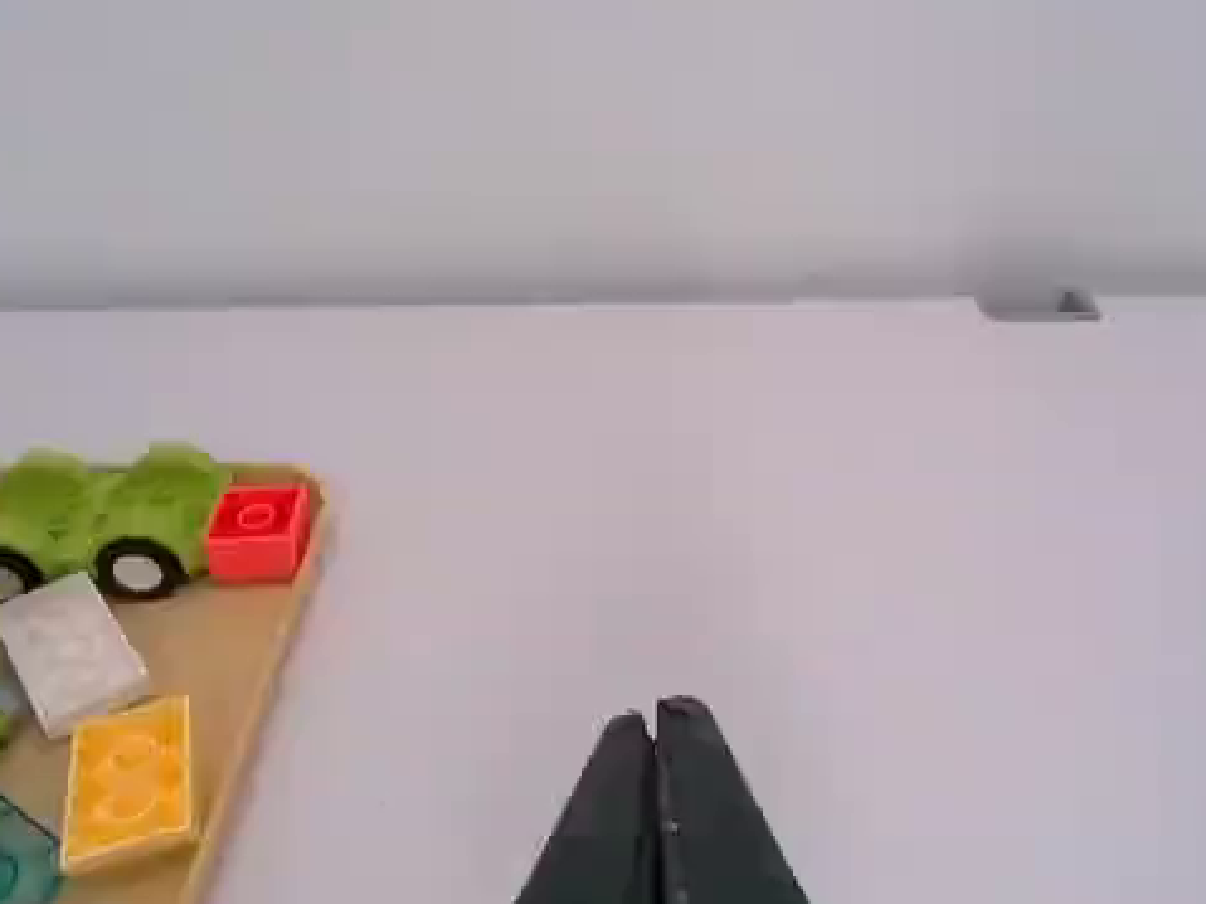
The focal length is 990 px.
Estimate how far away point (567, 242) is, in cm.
57.8
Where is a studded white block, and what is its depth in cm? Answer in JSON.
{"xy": [76, 653], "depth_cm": 32.3}
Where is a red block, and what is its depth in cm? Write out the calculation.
Pixel: (258, 530)
Edge pixels: (207, 533), (310, 533)
Size in the image = 310 - 207 = 103 px
Physical size: about 3.6 cm
Distance from the camera = focal length * physical size / size in the image = 990 * 3.6 / 103 = 34.6 cm
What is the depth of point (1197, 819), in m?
0.295
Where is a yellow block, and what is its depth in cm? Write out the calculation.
Pixel: (129, 784)
Edge pixels: (65, 788), (188, 782)
Size in the image = sqrt((188 - 65)^2 + (788 - 782)^2) = 123 px
Physical size: about 3.3 cm
Distance from the camera = focal length * physical size / size in the image = 990 * 3.3 / 123 = 26.6 cm
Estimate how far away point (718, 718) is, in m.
0.324
